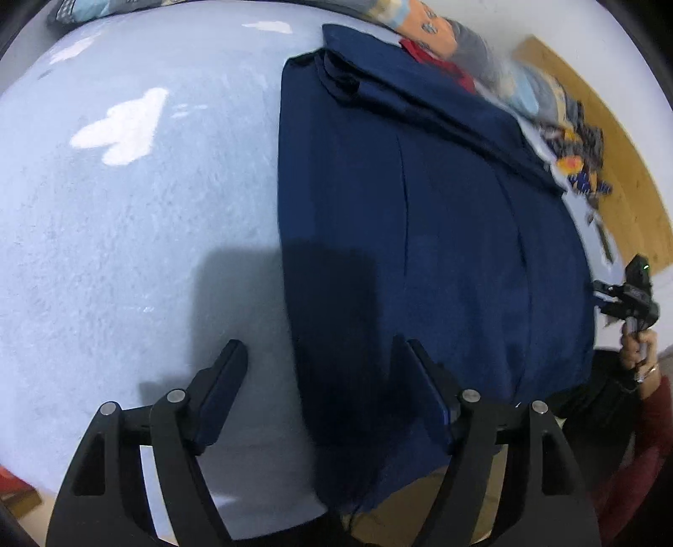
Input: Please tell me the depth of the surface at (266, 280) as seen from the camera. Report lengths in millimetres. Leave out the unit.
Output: 136
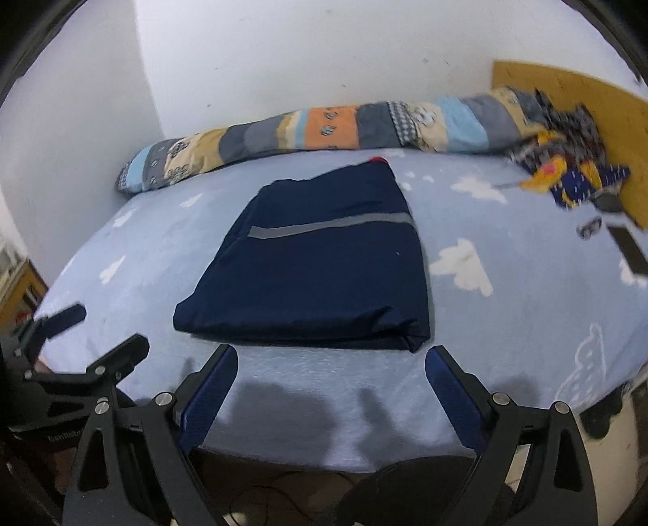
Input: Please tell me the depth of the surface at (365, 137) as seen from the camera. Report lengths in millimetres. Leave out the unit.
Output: 651
